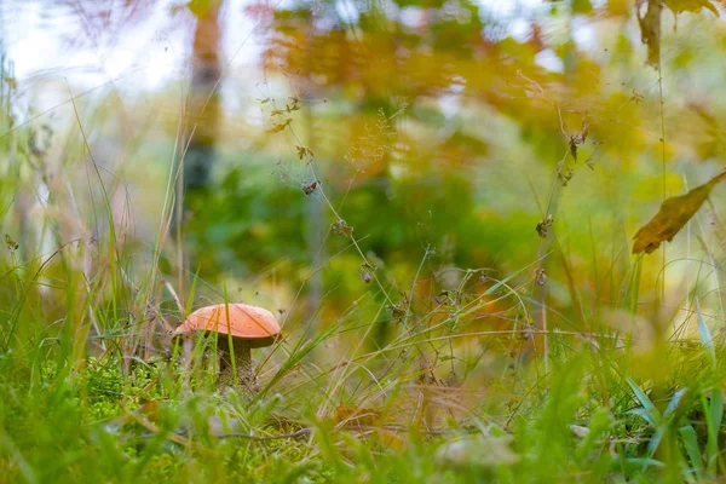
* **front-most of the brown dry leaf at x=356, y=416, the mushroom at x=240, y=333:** The brown dry leaf
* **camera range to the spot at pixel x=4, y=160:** 0.97 meters
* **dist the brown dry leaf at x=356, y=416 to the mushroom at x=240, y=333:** 0.24 meters
